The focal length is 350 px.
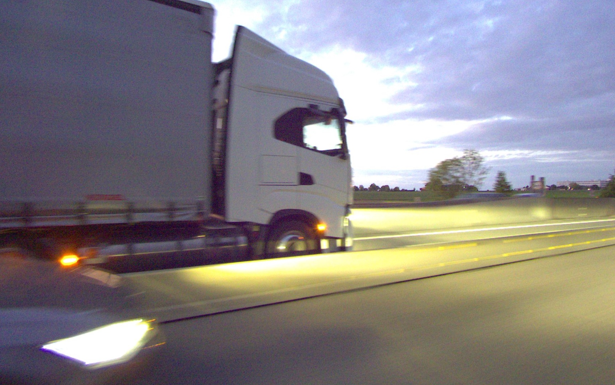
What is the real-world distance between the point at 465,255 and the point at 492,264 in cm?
93

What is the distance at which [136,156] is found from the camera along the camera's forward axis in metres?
4.67

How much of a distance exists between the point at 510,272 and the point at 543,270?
0.69m

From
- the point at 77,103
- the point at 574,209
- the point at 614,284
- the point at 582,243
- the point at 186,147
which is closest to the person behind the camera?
the point at 77,103

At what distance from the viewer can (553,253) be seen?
27.8 feet

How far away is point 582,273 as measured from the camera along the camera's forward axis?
6692 mm

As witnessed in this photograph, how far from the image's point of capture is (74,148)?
14.4 feet

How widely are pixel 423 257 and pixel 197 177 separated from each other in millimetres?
3903

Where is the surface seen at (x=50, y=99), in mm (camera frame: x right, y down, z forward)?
(-3003, -1039, 4096)

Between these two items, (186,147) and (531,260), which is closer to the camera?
(186,147)

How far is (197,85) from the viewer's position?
5.12 m

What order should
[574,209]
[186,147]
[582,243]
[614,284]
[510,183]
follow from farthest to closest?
[510,183] > [574,209] > [582,243] > [614,284] > [186,147]

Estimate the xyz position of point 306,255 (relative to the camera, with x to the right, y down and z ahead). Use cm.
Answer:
(-2, 132, 779)

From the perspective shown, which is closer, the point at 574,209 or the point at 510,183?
the point at 574,209

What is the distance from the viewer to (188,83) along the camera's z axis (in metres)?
5.05

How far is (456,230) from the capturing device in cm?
1297

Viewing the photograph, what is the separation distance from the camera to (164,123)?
4828mm

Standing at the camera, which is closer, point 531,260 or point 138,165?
point 138,165

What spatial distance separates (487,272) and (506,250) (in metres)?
1.24

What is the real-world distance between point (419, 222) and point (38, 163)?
458 inches

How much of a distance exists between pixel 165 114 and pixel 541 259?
8.10 metres

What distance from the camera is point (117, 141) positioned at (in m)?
4.57

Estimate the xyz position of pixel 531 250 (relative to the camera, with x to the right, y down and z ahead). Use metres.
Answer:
(5.00, 1.24, 7.99)
